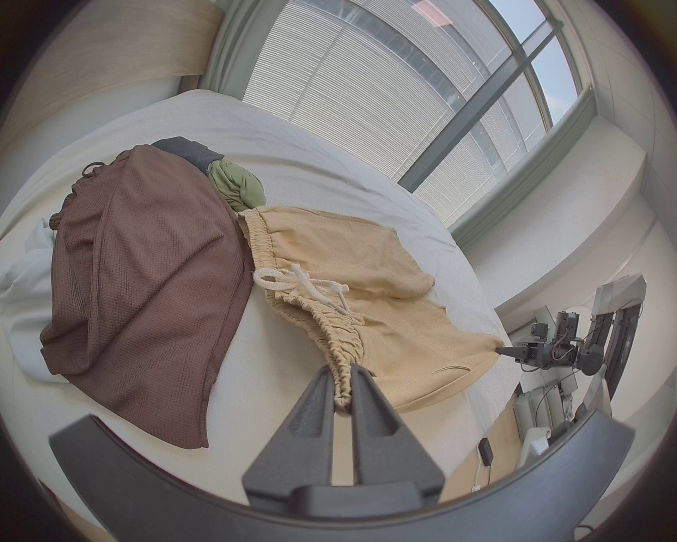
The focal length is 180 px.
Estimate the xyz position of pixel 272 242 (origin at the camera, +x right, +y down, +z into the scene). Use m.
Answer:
(-0.091, -0.040, 0.239)

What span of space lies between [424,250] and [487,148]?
1.407m

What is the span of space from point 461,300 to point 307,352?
0.636 m

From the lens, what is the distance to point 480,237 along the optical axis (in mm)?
1687

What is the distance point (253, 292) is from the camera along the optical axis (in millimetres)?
228

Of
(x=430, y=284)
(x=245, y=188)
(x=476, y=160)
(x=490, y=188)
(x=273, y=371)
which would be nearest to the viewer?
(x=273, y=371)

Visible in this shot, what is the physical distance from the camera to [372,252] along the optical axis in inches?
15.56

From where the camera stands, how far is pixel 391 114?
3.246 ft

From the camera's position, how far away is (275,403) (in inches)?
6.38

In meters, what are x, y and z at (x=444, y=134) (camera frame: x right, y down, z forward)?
(0.815, -1.051, 1.077)

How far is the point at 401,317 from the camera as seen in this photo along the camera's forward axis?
338 mm

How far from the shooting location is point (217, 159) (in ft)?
0.852

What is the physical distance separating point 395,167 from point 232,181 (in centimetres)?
142.3

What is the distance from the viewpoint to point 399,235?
60.6 cm

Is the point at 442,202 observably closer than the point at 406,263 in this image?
No

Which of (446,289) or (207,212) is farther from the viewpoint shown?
(446,289)

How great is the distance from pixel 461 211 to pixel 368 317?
1.887 metres

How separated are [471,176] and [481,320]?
1.418 meters

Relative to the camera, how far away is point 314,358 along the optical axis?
218 millimetres

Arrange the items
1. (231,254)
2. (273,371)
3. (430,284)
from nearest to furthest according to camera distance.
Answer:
(273,371)
(231,254)
(430,284)

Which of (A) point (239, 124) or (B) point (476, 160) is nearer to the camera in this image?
(A) point (239, 124)

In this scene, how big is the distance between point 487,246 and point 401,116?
1569mm

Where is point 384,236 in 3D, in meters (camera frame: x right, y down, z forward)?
(0.127, -0.095, 0.495)
